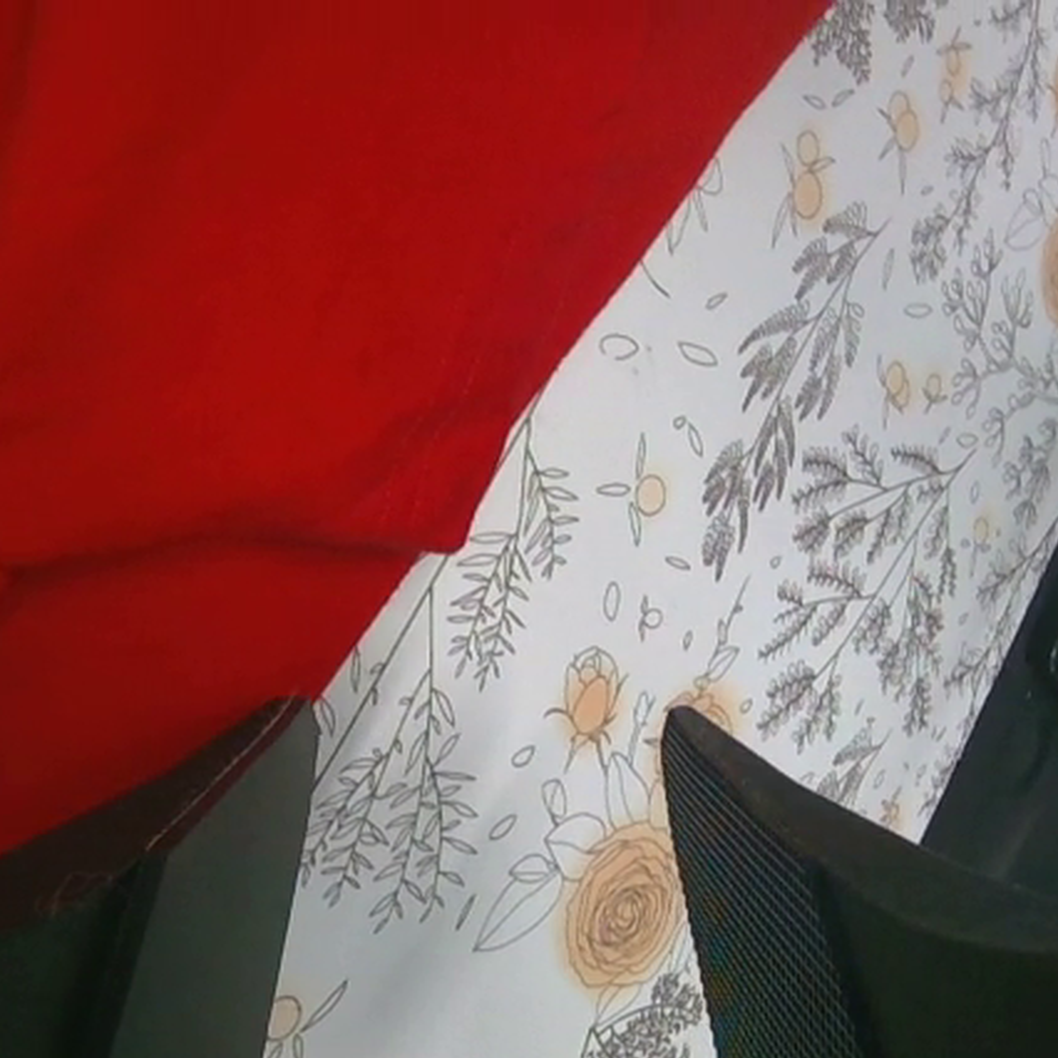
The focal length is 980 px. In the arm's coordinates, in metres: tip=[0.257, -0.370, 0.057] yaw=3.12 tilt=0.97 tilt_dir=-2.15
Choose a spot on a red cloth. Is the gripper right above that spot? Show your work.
Red cloth: pixel (142, 321)
Where the gripper would land: (354, 684)
Gap right in the picture: about -0.044 m
Gap up in the picture: about 0.057 m
Picture right, in the arm's axes = (cos(yaw), sin(yaw)) = (cos(3.12), sin(3.12)) = (-1.000, 0.022)
Picture up, in the arm's axes = (-sin(yaw), cos(yaw)) = (-0.022, -1.000)
Move = gap right * picture right + gap up * picture up = -0.044 * (-1.000, 0.022) + 0.057 * (-0.022, -1.000) = (0.043, -0.058) m
New position = tip + move = (0.257, -0.370) + (0.043, -0.058) = (0.300, -0.428) m
Distance to move = sqrt(0.043^2 + (-0.058)^2) = 0.072 m
Lined up (within 0.02 m)? 0.072 >= 0.02, so no
